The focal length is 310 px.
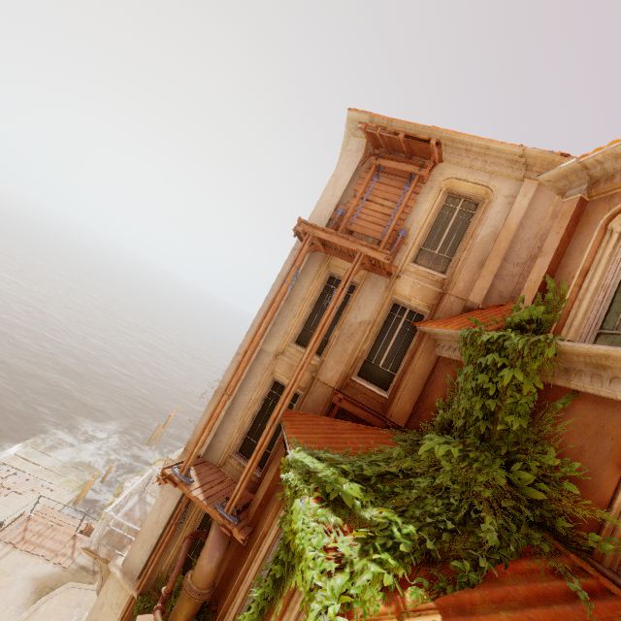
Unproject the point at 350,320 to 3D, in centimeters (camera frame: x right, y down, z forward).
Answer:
(120, 30, 929)

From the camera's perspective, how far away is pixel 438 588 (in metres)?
3.17

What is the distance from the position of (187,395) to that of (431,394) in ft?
198

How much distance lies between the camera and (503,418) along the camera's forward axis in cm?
534

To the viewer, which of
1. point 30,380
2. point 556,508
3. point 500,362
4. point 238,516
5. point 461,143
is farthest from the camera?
point 30,380

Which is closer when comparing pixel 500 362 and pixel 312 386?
pixel 500 362

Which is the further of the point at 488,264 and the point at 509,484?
the point at 488,264

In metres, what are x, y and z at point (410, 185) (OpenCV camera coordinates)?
(3.05, -3.79, 9.44)

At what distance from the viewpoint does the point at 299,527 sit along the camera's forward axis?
13.2 ft

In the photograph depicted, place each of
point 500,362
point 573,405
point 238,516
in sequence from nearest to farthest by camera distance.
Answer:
point 573,405
point 500,362
point 238,516

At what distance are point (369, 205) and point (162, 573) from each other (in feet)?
41.9

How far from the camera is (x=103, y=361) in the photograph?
182 feet

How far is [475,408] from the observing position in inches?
223

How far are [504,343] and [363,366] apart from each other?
4259 millimetres

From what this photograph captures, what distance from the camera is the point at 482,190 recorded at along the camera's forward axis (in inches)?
364

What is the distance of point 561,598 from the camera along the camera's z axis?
3234mm

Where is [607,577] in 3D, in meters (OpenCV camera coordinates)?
(3.38, 3.04, 3.53)

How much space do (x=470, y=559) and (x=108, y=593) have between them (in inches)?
435

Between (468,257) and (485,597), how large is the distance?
7623 millimetres

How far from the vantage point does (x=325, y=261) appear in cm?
1007

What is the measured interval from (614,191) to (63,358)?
62.5 metres

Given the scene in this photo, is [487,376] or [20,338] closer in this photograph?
[487,376]

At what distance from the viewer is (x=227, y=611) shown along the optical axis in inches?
271
